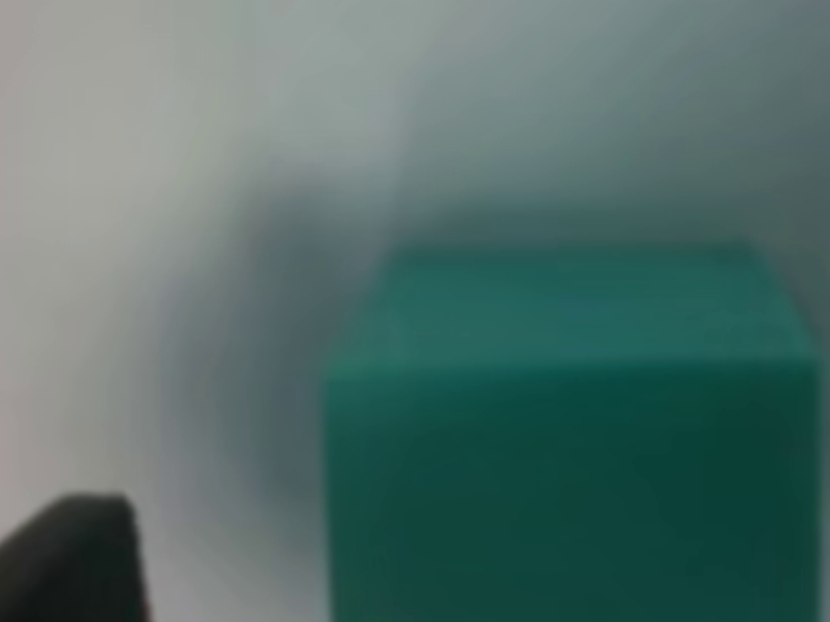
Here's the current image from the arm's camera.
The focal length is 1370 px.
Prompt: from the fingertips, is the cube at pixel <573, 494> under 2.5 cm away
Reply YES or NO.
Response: YES

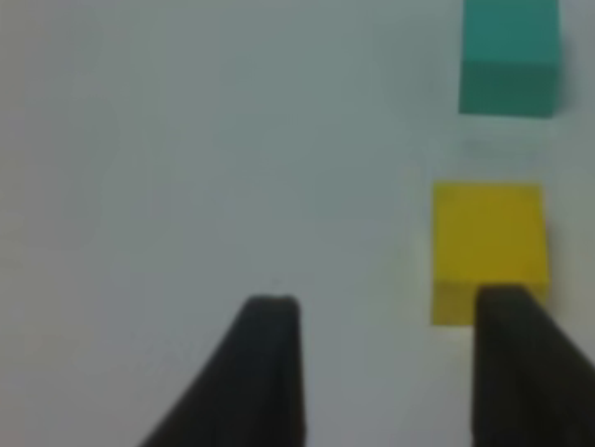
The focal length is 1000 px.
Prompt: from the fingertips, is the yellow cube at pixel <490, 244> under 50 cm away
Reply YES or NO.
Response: YES

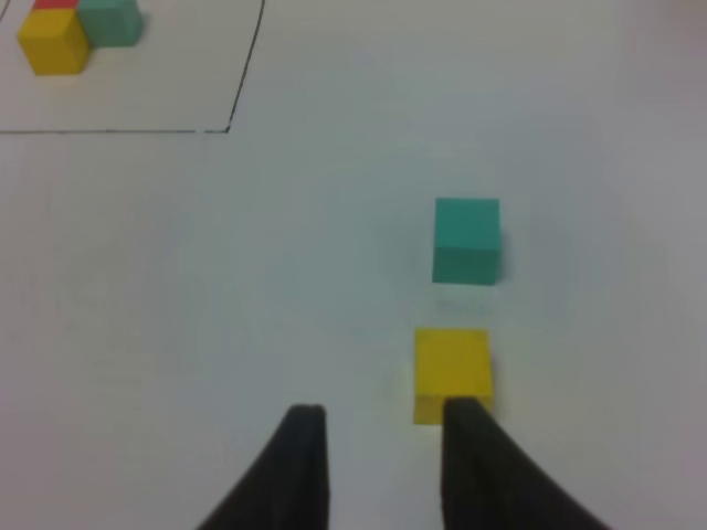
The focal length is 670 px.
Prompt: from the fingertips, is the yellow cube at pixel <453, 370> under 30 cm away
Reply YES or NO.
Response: YES

